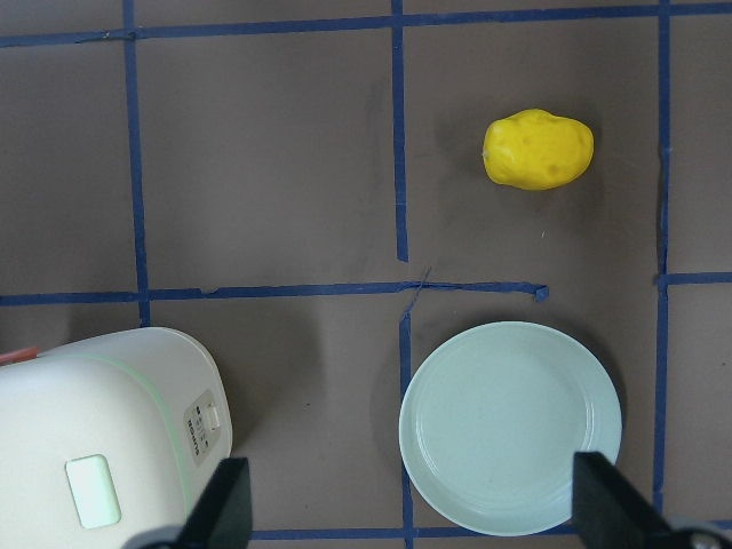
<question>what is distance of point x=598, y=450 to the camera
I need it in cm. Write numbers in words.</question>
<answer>Forty-nine centimetres</answer>
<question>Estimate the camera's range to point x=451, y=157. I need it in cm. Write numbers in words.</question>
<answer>Forty-nine centimetres</answer>
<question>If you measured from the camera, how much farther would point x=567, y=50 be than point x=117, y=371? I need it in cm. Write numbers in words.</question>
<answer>Thirteen centimetres</answer>
